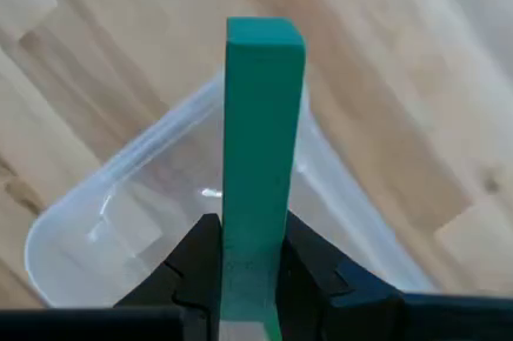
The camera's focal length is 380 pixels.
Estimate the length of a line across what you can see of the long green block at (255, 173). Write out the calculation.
True size ≈ 1.4 cm
Edges: (223, 172), (290, 175)
Size in the image = √((290 − 223)² + (175 − 172)²) = 67 px
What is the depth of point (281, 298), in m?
0.08
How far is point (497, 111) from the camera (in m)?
0.25
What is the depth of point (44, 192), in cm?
24.5
